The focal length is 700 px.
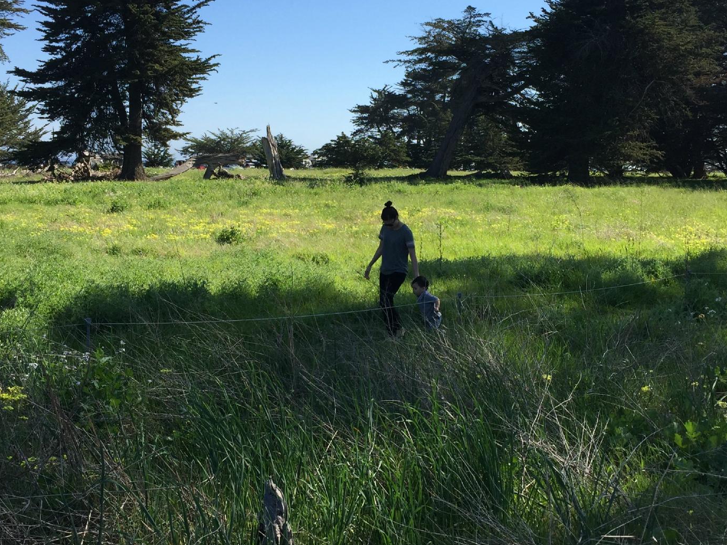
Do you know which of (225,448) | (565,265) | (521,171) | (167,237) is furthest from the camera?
(521,171)

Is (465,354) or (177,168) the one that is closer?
(465,354)

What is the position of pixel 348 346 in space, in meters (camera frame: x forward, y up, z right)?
(5.69, -0.60, -0.12)

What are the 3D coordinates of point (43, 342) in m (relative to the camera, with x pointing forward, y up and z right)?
(5.95, -0.58, -2.69)

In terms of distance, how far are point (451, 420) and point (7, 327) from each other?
13.9ft

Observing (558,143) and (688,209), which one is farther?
(558,143)

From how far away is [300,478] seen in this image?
3.84m

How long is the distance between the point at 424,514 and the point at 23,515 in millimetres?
2026

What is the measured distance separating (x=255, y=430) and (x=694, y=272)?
338 inches

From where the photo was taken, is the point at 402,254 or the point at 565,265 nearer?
the point at 402,254

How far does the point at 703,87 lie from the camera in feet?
120

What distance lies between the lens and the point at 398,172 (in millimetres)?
39178

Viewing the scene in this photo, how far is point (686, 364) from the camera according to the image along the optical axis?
18.9ft

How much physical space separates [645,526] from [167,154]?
45.3 m

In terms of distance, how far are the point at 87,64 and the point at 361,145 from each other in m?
12.8

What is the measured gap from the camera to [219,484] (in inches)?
152

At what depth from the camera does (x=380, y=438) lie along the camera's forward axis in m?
4.33

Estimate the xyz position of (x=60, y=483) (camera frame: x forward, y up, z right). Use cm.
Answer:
(365, -108, -155)

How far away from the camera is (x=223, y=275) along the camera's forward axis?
10.2 meters

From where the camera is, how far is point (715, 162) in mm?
40537

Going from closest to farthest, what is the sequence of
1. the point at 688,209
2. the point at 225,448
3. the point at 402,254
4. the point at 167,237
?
the point at 225,448
the point at 402,254
the point at 167,237
the point at 688,209

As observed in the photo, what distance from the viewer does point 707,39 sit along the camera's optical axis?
33.6 meters

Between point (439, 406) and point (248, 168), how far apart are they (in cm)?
3880
